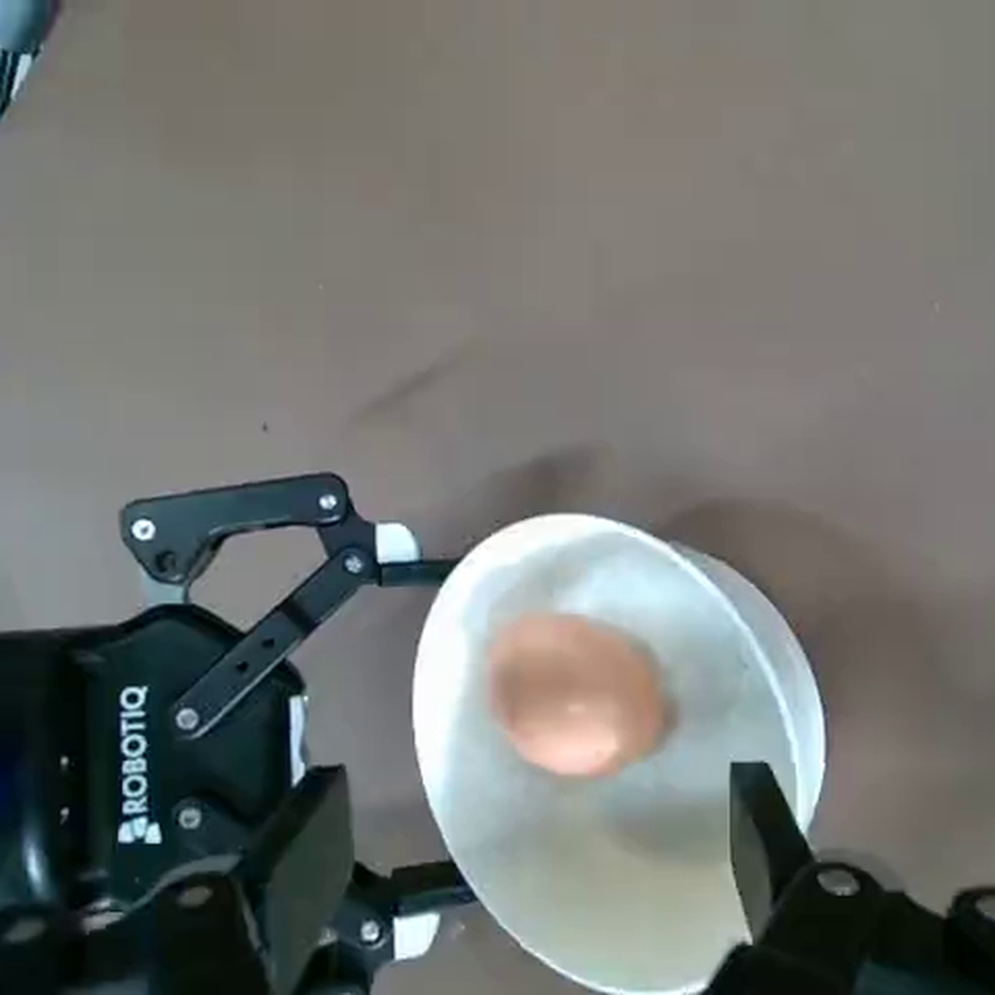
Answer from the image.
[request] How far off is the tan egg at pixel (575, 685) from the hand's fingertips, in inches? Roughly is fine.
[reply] 2 in.
